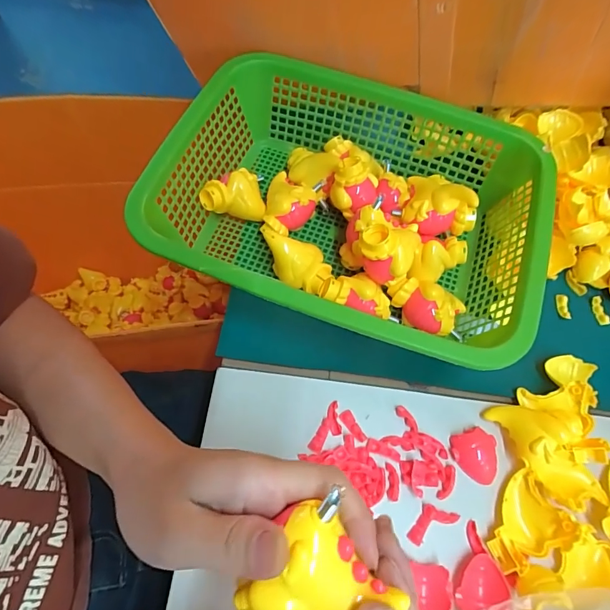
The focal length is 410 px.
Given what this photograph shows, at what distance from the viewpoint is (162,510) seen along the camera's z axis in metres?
0.18

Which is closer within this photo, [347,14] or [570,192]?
[570,192]

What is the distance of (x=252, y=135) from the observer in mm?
479

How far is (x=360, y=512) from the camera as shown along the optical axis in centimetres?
18.9

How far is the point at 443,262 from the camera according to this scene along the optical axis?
39.4 cm

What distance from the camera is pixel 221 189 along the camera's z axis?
1.323 ft

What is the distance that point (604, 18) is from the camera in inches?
13.30

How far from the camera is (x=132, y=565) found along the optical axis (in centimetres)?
33.9

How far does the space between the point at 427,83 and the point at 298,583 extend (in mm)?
476

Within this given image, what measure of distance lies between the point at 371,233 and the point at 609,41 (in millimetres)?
273

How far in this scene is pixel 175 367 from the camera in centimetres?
53.0

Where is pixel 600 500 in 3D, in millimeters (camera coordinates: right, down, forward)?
(244, 161, 335)

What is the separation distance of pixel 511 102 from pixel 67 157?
67.2cm

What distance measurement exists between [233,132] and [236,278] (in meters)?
0.22

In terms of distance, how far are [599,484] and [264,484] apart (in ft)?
1.05

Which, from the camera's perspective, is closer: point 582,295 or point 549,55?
point 549,55

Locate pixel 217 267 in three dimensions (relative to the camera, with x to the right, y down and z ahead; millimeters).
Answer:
(-69, -30, 321)

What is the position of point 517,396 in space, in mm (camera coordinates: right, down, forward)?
(198, 85, 377)

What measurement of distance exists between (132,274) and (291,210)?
731 millimetres

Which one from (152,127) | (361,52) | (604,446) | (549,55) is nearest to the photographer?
(604,446)

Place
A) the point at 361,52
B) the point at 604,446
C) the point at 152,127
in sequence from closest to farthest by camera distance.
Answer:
the point at 604,446 < the point at 361,52 < the point at 152,127

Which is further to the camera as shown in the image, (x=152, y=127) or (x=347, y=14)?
(x=152, y=127)

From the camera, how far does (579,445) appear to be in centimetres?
34.8
